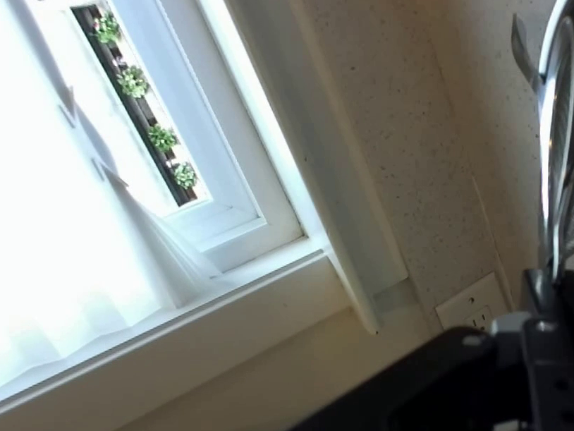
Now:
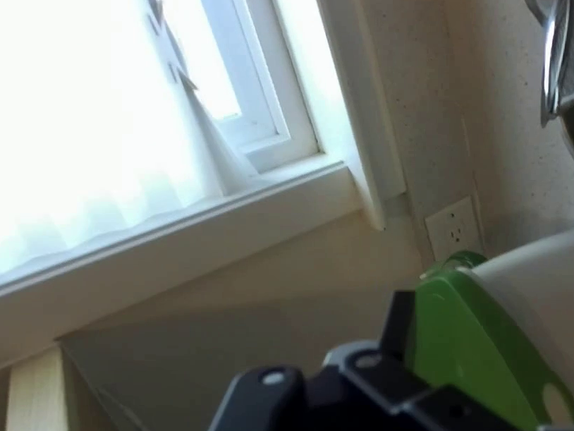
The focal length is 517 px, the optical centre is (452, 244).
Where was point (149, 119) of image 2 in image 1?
[79, 226]
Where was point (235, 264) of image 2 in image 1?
[191, 390]
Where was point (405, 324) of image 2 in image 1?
on the gripper
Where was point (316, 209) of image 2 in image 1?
[290, 312]
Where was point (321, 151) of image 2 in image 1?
[304, 235]
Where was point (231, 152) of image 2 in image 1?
[182, 252]
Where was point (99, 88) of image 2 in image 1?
[14, 198]
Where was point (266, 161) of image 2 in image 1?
[236, 256]
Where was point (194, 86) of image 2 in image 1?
[123, 182]
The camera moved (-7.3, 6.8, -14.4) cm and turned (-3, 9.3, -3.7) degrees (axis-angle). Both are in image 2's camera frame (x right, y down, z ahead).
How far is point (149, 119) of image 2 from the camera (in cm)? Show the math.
In image 1: (79, 226)
Lens distortion: small
With the camera's turn undone = (79, 226) rotated by (3, -9.3, 3.7) degrees = (-66, 163)
Disparity in x = -66 - 149 = -215 px
Pixels from centre = -66 - 452 = -518 px
Depth = (focal length * move right - pixels from centre * move ahead) / disparity = (517 * (-7.3) - (-518) * (-14.4)) / (-215) = (-3774.1 - 7459.2) / (-215) = -11233.3 / (-215) = 52.2 cm
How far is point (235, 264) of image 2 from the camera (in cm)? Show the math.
In image 1: (191, 390)
Lens distortion: small
With the camera's turn undone = (191, 390) rotated by (3, -9.3, 3.7) degrees = (70, 353)
Disparity in x = 70 - 235 = -165 px
Pixels from centre = 70 - 452 = -382 px
Depth = (focal length * move right - pixels from centre * move ahead) / disparity = (517 * (-7.3) - (-382) * (-14.4)) / (-165) = (-3774.1 - 5500.8) / (-165) = -9274.9 / (-165) = 56.2 cm
